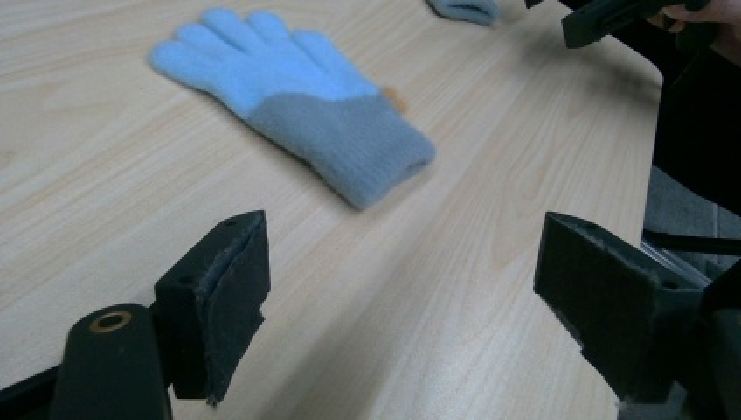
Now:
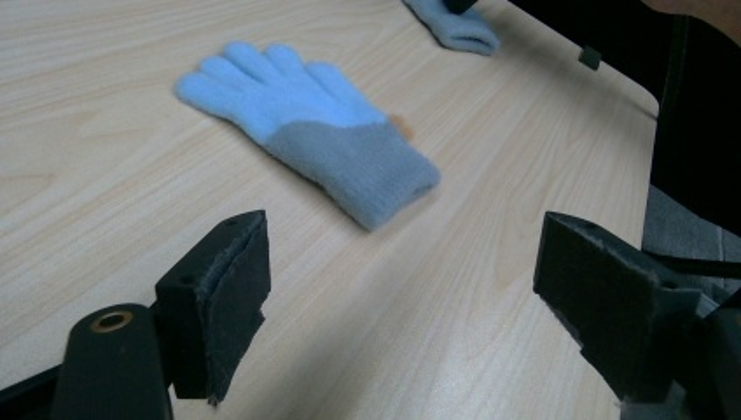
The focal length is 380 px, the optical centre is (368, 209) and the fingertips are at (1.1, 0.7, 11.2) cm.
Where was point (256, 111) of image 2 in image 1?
[237, 82]
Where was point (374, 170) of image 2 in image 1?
[365, 145]
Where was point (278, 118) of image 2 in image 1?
[262, 90]
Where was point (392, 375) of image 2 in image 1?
[384, 361]
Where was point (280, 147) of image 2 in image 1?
[264, 121]
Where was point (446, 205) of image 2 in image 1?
[441, 182]
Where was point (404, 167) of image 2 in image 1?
[397, 141]
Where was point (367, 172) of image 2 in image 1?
[358, 147]
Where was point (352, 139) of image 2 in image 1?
[341, 112]
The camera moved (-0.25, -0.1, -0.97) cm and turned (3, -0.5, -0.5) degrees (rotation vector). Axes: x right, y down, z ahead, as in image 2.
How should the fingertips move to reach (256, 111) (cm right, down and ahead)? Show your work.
Match in image 1: (237, 82)
Lens distortion: small
With the camera's turn undone = (237, 82) rotated by (-3, 0.5, 0.5) degrees = (244, 103)
Parallax in x = 244 - 256 = -12 px
Pixels from centre = 244 - 368 = -124 px
Depth = (focal length * move right - pixels from centre * move ahead) / parallax = (380 * (-0.25) - (-124) * (-0.97)) / (-12) = (-95 - 120.28) / (-12) = -215.28 / (-12) = 17.9 cm
Right of the camera = (x - centre x) * depth / focal length = (256 - 368) * 17.9 / 380 = -5.3 cm
Down from the camera = (y - centre y) * depth / focal length = (111 - 209) * 17.9 / 380 = -4.6 cm
Offset = (right, down, depth) - fingertips = (-5.3, -4.6, 17.9) - (1.1, 0.7, 11.2) = (-6.4, -5.3, 6.7) cm
Would the fingertips close on that exact spot? no
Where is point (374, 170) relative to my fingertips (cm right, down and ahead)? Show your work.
Match in image 1: (365, 145)
Lens distortion: small
With the camera's turn undone = (365, 145) rotated by (-3, 0.5, 0.5) degrees = (369, 165)
Parallax in x = 369 - 374 = -5 px, too small to triangulate
Depth by eye: about 17.3 cm
Right of the camera = (x - centre x) * depth / focal length = (374 - 368) * 17.3 / 380 = 0.3 cm
Down from the camera = (y - centre y) * depth / focal length = (170 - 209) * 17.3 / 380 = -1.8 cm
Offset = (right, down, depth) - fingertips = (0.3, -1.8, 17.3) - (1.1, 0.7, 11.2) = (-0.8, -2.5, 6.1) cm
Would the fingertips close on that exact spot? no
